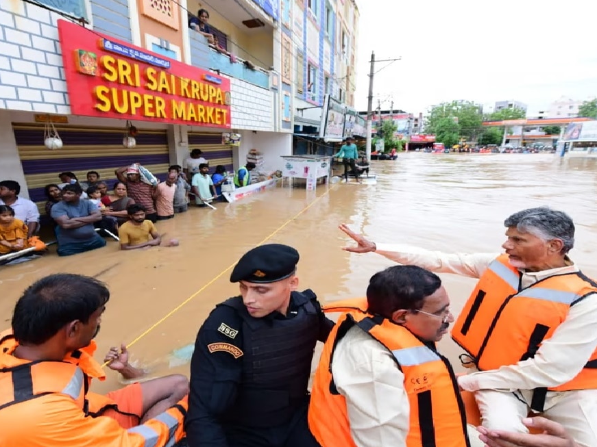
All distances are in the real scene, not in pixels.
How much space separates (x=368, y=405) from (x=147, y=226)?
15.8ft

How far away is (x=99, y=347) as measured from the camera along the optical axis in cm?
271

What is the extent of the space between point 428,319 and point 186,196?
7416mm

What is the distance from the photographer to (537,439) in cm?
164

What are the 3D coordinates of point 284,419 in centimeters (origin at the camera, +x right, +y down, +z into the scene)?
(-7, 91, 155)

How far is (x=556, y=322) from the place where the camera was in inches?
70.8

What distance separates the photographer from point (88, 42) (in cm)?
478

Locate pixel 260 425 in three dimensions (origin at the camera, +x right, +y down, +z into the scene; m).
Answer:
(-0.18, 0.92, 1.51)

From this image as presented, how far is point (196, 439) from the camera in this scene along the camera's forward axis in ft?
4.28

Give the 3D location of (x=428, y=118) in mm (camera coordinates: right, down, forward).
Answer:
(23016, -18932, 61220)

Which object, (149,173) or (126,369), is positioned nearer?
(126,369)

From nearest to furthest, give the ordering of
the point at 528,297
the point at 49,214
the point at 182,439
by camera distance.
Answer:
the point at 182,439, the point at 528,297, the point at 49,214

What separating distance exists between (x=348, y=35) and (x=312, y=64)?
1050cm

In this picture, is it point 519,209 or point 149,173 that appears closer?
point 149,173

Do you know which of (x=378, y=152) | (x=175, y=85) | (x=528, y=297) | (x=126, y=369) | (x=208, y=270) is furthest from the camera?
(x=378, y=152)

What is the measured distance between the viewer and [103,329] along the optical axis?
9.72ft

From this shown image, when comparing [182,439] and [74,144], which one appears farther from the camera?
[74,144]

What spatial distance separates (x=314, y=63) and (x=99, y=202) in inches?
544

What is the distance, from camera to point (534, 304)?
1854 mm

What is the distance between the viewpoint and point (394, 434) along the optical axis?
130cm

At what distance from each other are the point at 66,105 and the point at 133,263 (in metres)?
2.65

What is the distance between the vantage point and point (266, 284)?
1427mm

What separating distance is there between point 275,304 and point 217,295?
2.44m
